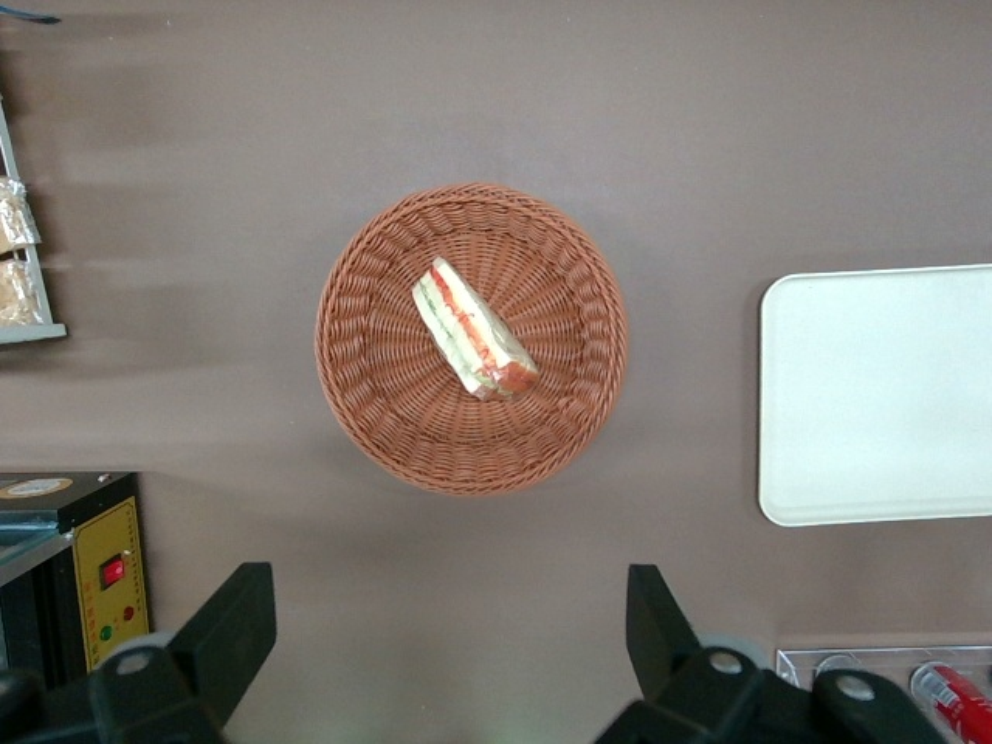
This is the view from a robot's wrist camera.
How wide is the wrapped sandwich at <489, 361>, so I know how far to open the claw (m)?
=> ~0.057 m
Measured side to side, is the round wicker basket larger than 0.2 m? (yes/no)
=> yes
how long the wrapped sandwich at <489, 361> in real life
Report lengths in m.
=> ~0.140 m
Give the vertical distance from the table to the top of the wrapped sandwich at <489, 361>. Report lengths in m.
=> ~0.128 m
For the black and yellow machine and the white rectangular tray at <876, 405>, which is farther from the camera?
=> the white rectangular tray
